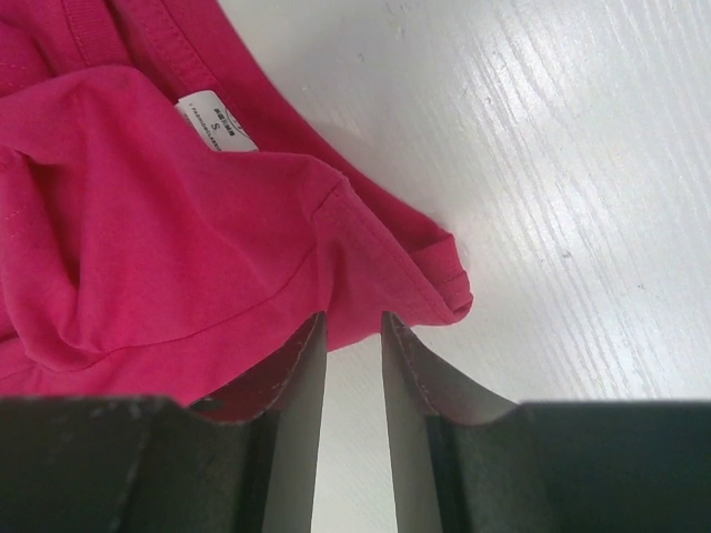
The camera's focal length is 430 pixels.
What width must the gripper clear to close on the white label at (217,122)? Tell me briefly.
Just about 13 mm.
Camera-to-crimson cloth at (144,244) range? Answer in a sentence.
The crimson cloth at (144,244) sits about 185 mm away.
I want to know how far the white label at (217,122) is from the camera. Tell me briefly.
Looks like 151 mm.
